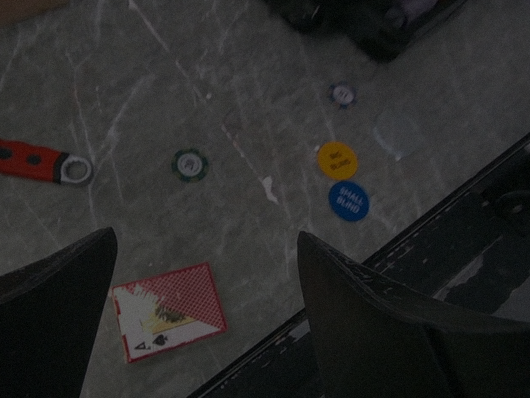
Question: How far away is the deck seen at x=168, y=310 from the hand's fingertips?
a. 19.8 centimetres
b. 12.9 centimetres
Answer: a.

